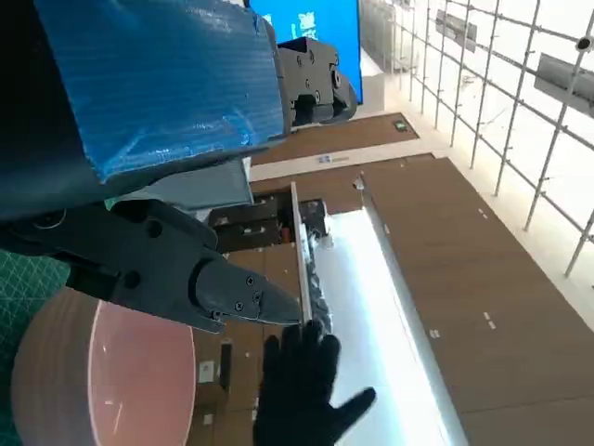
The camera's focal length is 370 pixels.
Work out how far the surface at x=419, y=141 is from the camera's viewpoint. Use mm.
3942mm
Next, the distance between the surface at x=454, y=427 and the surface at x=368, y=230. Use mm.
1596mm
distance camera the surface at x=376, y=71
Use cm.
474.0cm
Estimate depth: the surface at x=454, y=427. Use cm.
172.0cm
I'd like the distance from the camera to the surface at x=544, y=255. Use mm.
2592mm
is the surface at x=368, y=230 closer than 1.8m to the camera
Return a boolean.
false
